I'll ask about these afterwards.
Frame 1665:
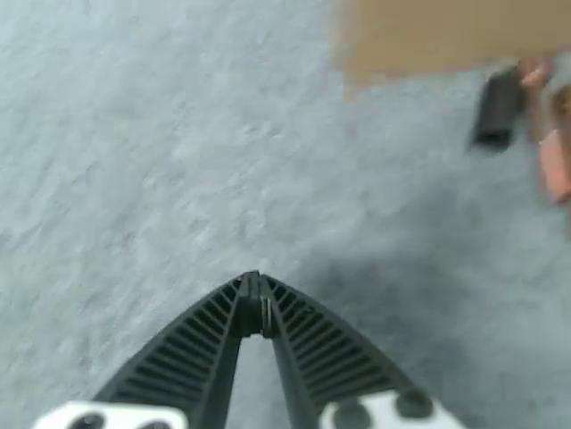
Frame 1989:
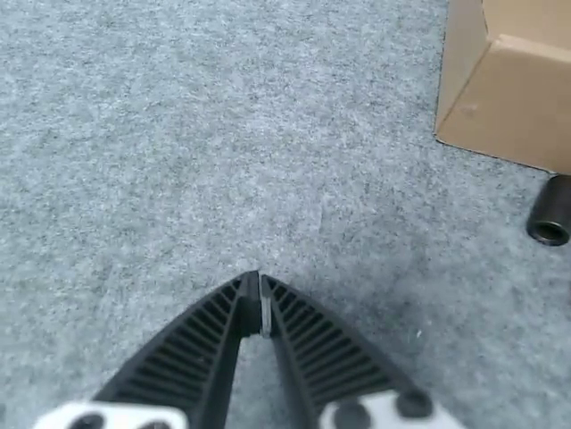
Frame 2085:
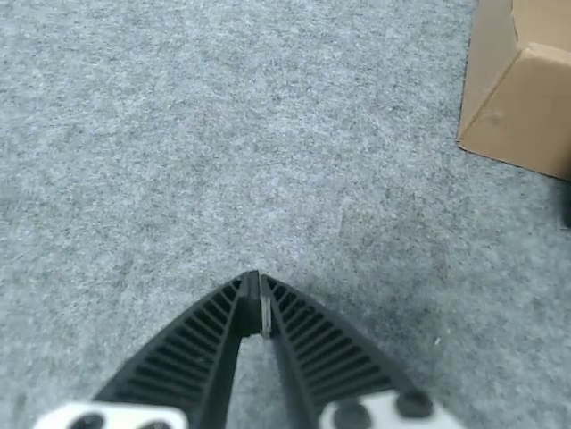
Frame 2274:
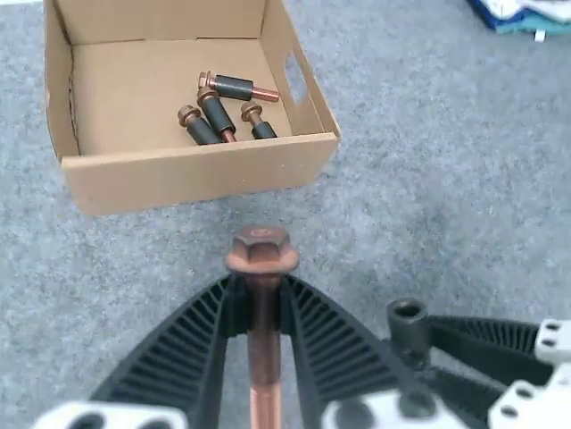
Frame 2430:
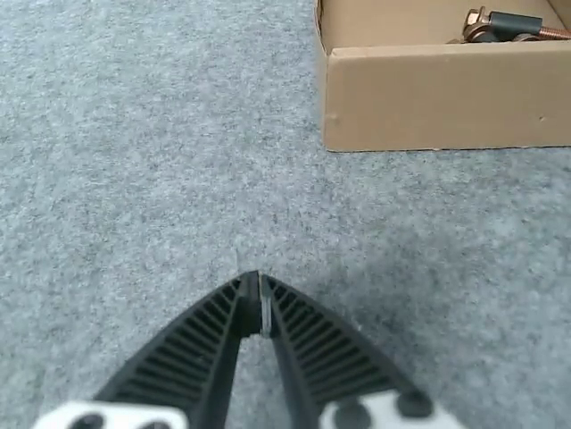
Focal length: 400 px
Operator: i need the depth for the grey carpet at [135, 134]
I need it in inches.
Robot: 10.5
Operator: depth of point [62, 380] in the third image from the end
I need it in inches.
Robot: 6.3
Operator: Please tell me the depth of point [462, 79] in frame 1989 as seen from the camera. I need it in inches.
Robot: 8.1
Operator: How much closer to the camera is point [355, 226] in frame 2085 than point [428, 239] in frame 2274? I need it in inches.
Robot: 6.1
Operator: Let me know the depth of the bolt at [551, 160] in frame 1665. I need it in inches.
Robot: 7.2
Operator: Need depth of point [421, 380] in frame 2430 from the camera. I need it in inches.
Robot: 6.8
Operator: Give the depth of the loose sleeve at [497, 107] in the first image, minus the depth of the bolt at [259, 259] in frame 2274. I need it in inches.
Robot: 2.9
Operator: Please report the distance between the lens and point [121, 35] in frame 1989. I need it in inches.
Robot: 10.1
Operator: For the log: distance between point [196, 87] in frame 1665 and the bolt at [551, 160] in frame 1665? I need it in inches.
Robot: 7.8
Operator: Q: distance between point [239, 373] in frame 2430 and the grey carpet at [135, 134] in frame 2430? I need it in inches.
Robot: 6.7
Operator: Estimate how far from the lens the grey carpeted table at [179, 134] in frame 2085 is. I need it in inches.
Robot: 8.7
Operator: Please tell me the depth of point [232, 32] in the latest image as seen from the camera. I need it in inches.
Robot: 12.9
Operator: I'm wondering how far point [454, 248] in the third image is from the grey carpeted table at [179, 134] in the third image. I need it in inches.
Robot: 6.1
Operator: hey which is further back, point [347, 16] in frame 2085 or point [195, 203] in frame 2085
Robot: point [347, 16] in frame 2085
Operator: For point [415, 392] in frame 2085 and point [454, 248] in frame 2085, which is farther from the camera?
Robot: point [454, 248] in frame 2085
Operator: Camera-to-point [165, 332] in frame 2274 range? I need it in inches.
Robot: 3.6
